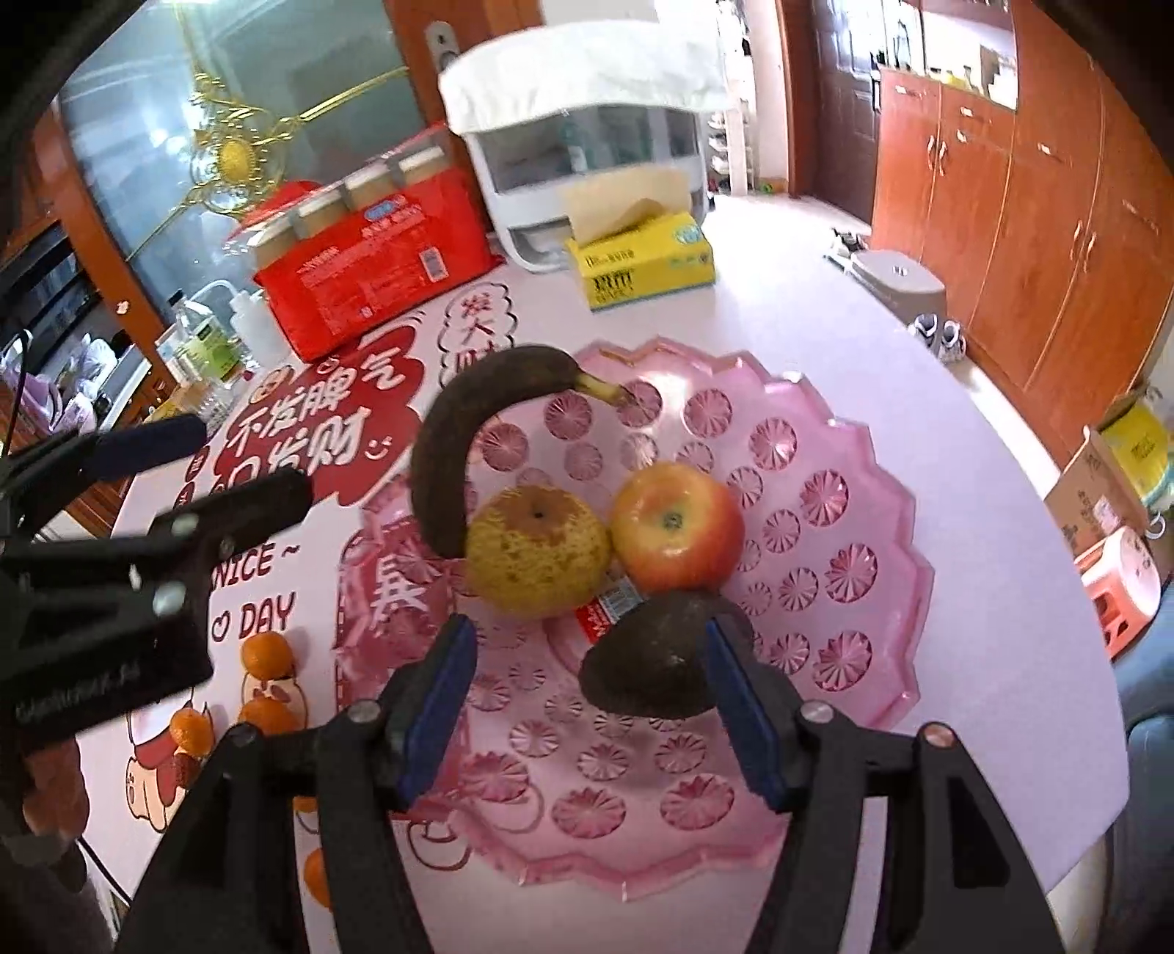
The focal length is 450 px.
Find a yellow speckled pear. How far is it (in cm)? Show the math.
Location: (540, 551)
Edge pixels: (466, 538), (608, 566)
Apparent size = sqrt((608 - 466)^2 + (566 - 538)^2) = 145 px
True size: about 6.9 cm
Depth = focal length * true size / apparent size = 450 * 6.9 / 145 = 21.4 cm
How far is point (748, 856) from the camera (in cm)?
10.7
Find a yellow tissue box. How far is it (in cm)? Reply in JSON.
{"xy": [646, 265], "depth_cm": 37.7}
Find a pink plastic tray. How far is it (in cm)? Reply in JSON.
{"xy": [808, 500], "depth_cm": 21.5}
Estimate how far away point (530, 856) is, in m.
0.121
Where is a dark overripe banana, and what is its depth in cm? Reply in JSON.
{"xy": [441, 456], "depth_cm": 22.3}
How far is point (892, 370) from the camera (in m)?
0.305
